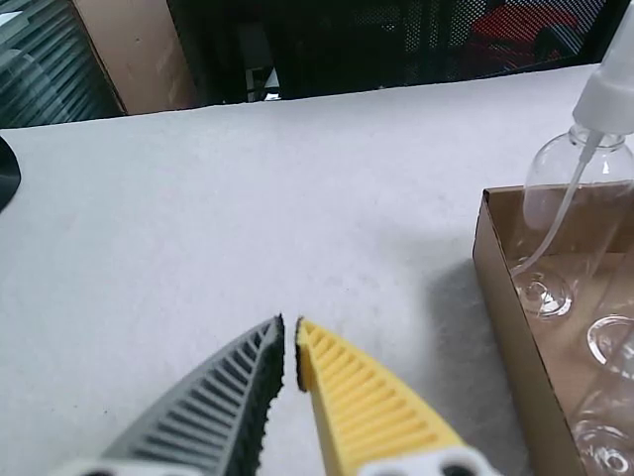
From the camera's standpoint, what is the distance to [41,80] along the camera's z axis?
92.7cm

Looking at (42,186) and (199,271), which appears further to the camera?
(42,186)

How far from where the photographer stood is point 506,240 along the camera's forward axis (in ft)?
0.839

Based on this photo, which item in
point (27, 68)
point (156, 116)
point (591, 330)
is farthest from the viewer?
point (27, 68)

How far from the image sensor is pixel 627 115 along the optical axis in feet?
0.529

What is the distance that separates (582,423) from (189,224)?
26.8cm

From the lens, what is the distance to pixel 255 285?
11.12 inches

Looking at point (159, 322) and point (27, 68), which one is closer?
point (159, 322)

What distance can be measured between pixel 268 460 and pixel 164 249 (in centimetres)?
16.8

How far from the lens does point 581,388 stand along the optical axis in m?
0.213

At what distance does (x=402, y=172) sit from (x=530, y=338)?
19.0 cm

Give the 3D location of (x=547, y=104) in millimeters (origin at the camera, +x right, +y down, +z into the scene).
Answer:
(200, -118, 390)

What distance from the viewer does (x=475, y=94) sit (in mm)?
418

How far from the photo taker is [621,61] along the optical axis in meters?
0.153

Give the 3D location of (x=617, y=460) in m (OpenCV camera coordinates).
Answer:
(0.128, 0.093, 0.188)

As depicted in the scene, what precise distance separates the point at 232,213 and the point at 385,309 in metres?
0.143

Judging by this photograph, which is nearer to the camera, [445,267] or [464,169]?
[445,267]

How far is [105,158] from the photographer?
1.361 ft

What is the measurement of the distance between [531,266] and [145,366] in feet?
0.715

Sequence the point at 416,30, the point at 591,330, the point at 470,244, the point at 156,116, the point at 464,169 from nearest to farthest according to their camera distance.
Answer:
the point at 591,330
the point at 470,244
the point at 464,169
the point at 156,116
the point at 416,30

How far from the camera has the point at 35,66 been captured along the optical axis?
91.1 cm

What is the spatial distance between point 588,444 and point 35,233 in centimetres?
38.0

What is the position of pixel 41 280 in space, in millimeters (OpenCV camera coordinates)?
(-189, 27, 307)
